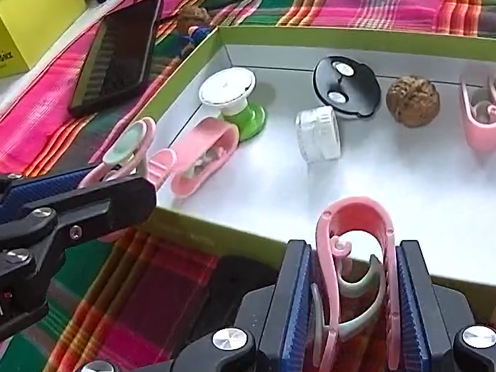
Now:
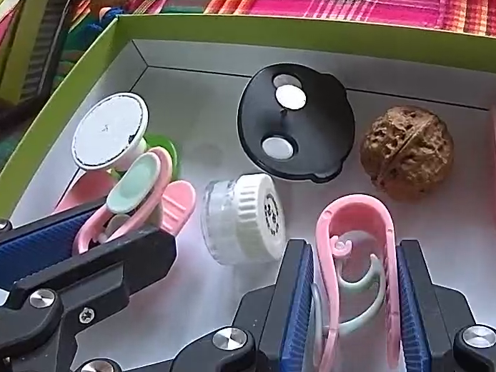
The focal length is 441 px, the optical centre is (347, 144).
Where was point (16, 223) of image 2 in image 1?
[142, 151]
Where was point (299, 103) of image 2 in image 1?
[350, 72]
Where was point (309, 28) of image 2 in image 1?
[353, 34]
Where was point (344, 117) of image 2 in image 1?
[374, 87]
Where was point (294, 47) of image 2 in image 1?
[340, 47]
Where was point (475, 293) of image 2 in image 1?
[455, 173]
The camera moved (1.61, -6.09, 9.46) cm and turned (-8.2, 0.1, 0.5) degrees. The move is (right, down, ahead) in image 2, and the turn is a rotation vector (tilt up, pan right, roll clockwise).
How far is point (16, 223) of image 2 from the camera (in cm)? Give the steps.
Same point in image 1: (142, 151)
Lens distortion: too large to triangulate
Estimated depth: about 14.2 cm
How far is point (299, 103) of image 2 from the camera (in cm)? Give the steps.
Same point in image 1: (350, 72)
Lens distortion: small
Corrected for the turn = (350, 72) rotated by (8.2, -0.1, -0.5) degrees = (348, 5)
Parallax in y = 5 - 103 = -98 px
Pixels from centre = 5 - 144 = -139 px
Depth = (focal length * move down - pixels from centre * move ahead) / parallax = (441 * (-6.09) - (-139) * 9.46) / (-98) = (-2685.69 - (-1314.94)) / (-98) = -1370.75 / (-98) = 14.0 cm
